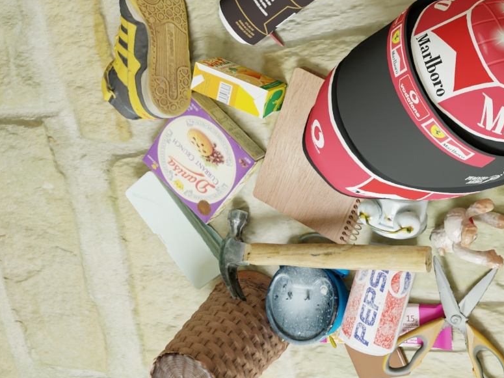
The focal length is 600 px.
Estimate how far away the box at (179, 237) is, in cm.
94.5
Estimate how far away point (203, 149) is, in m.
0.875
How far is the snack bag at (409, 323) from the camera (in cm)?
86.0
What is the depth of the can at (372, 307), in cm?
81.1
